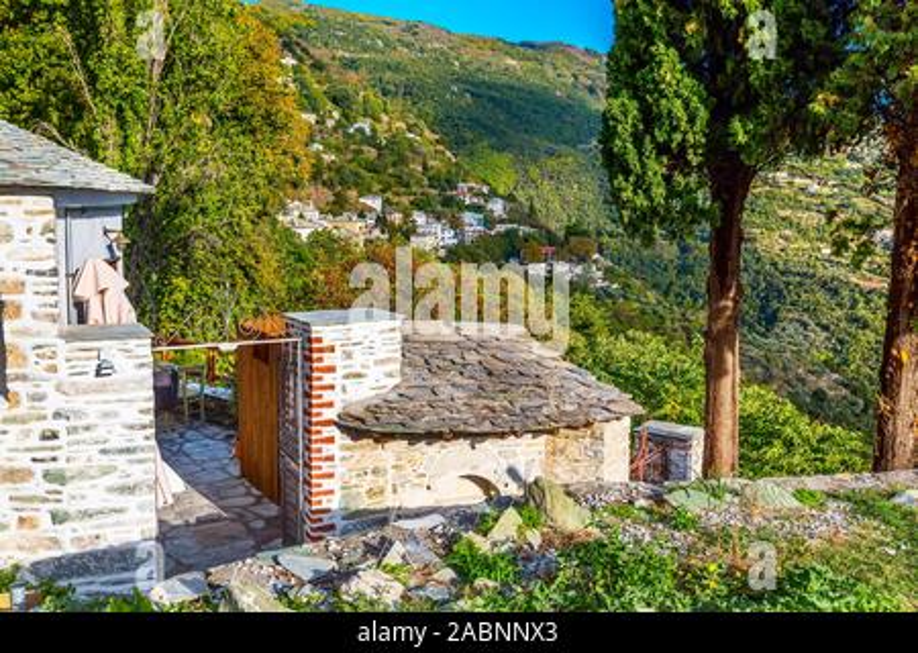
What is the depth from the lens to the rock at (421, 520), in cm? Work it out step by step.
Opposite edges: (393, 527), (444, 517)
Physical size across the line of sight ~ 37.3 cm
Size in pixels = sqrt((444 - 393)**2 + (527 - 517)**2) = 52 px
Focal length ~ 850 px
Depth = focal length * physical size / size in pixels = 850 * 37.3 / 52 = 609.7 cm
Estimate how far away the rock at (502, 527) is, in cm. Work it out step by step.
Opposite edges: (515, 509), (492, 543)
Physical size across the line of sight ~ 27.4 cm
Size in pixels = sqrt((515 - 492)**2 + (543 - 509)**2) = 41 px
Depth = focal length * physical size / size in pixels = 850 * 27.4 / 41 = 568.0 cm
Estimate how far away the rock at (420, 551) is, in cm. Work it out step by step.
Opposite edges: (408, 538), (438, 565)
Physical size across the line of sight ~ 25.2 cm
Size in pixels = sqrt((438 - 408)**2 + (565 - 538)**2) = 40 px
Depth = focal length * physical size / size in pixels = 850 * 25.2 / 40 = 535.5 cm
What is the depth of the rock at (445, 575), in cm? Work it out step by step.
Opposite edges: (432, 573), (457, 579)
Physical size across the line of sight ~ 15.3 cm
Size in pixels = sqrt((457 - 432)**2 + (579 - 573)**2) = 26 px
Depth = focal length * physical size / size in pixels = 850 * 15.3 / 26 = 500.2 cm
